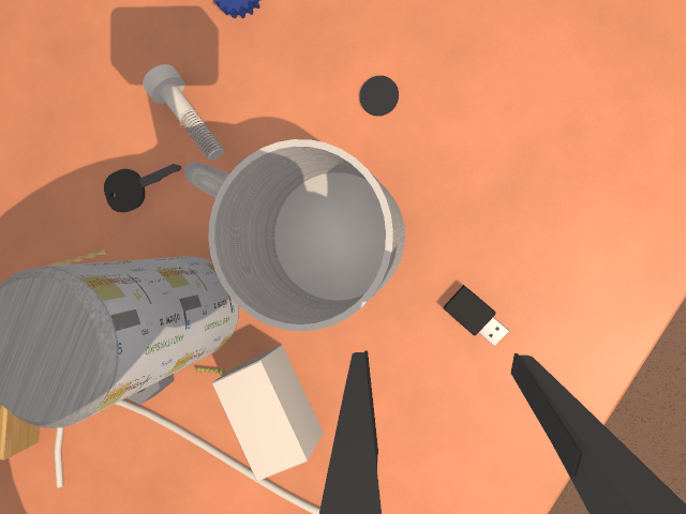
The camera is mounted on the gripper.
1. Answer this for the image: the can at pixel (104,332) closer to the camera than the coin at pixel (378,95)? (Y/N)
Y
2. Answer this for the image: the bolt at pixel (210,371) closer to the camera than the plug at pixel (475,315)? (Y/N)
N
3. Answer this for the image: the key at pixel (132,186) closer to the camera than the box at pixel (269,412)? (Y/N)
N
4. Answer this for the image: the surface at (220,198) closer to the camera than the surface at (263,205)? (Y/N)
Y
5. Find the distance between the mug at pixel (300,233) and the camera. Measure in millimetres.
279 mm
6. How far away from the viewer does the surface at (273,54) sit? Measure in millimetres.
282 mm
